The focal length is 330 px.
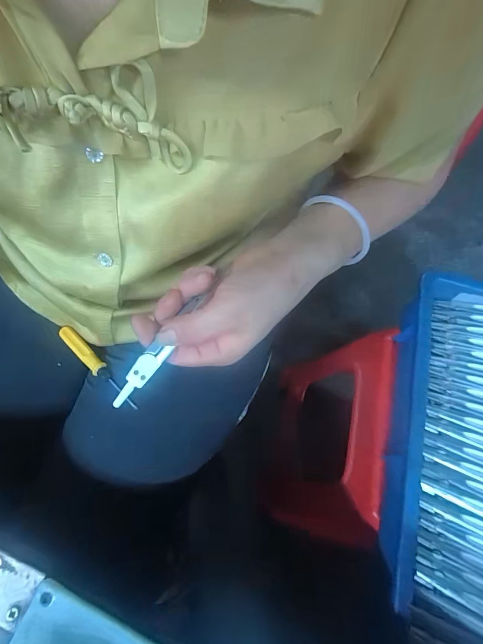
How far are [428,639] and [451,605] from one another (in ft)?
0.114

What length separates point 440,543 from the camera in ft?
1.126

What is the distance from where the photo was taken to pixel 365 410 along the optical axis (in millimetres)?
469

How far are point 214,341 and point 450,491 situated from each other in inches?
11.79

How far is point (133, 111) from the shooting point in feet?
0.599

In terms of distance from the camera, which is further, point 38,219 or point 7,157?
point 38,219

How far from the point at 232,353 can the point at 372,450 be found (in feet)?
0.926

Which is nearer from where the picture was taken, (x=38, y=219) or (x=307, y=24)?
(x=307, y=24)

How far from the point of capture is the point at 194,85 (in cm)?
18.2

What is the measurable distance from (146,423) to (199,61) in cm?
28.6

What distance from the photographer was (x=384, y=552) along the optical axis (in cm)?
34.6

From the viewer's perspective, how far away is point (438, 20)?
6.98 inches

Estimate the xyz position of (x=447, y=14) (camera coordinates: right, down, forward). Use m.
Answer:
(0.098, -0.152, 0.176)

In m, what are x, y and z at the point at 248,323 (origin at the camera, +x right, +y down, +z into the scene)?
(0.002, 0.000, 0.223)

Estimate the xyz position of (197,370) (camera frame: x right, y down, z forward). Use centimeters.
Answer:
(-5.2, 5.0, 35.2)

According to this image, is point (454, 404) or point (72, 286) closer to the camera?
point (72, 286)

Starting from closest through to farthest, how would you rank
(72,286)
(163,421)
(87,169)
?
(87,169), (72,286), (163,421)

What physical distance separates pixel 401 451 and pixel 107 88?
0.400m

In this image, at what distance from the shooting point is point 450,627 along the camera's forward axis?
0.315 meters

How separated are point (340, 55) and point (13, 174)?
20.7 cm

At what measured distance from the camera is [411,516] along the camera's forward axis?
1.047 ft

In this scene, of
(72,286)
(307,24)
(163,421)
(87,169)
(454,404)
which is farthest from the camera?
(454,404)

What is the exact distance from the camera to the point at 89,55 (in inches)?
6.30
